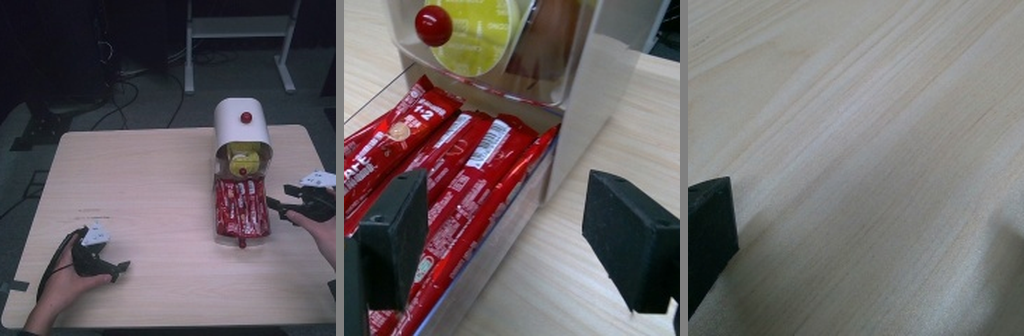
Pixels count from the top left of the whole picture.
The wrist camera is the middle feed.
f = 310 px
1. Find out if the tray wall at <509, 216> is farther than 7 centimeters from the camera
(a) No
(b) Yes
(b) Yes
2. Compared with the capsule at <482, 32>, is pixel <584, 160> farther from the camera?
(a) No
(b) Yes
(b) Yes
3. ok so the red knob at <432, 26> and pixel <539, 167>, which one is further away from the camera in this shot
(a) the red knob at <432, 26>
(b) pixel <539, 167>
(b) pixel <539, 167>
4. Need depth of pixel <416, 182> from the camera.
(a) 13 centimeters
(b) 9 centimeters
(b) 9 centimeters
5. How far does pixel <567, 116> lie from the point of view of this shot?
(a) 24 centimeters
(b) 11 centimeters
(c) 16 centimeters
(c) 16 centimeters
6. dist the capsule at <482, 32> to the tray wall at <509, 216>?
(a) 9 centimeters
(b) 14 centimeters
(a) 9 centimeters
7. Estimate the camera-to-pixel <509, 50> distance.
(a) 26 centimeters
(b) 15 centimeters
(b) 15 centimeters
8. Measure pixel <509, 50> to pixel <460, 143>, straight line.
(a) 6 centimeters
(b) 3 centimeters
(a) 6 centimeters
